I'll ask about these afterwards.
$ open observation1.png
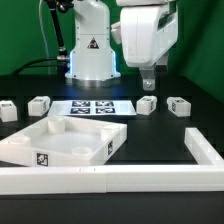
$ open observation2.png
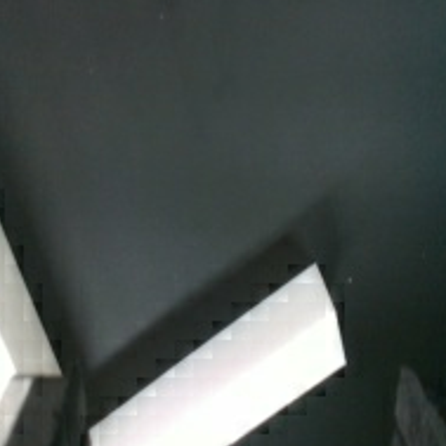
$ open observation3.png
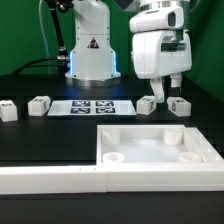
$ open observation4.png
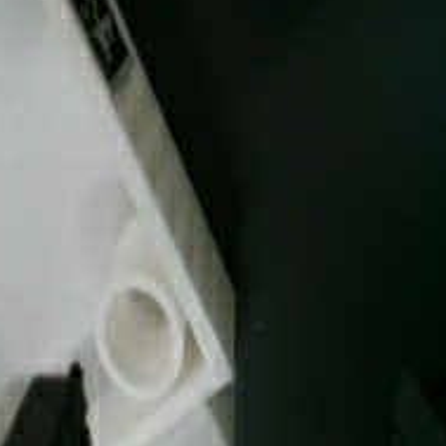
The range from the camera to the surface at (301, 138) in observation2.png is 201 mm.
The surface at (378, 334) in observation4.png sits 167 mm from the camera.
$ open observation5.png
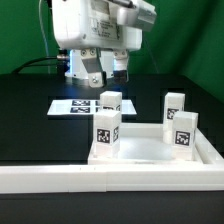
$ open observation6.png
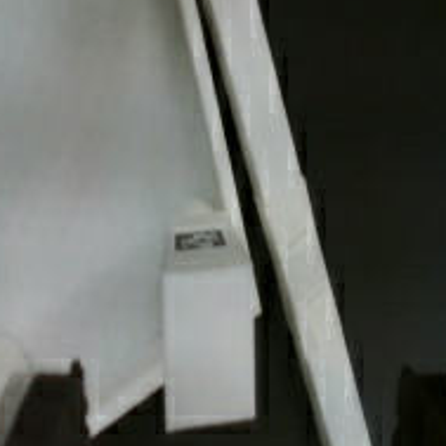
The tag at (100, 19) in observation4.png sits 119 mm from the camera.
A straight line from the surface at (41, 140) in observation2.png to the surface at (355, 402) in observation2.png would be 208 mm long.
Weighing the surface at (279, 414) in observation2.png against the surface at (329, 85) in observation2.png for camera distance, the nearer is the surface at (329, 85) in observation2.png.
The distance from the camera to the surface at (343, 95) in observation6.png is 216 mm.
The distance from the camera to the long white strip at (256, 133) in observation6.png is 183 mm.
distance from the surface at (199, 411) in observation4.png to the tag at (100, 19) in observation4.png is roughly 90 mm
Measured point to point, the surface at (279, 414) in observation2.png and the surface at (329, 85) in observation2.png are 119 mm apart.
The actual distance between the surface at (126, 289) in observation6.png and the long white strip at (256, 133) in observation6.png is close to 88 mm.
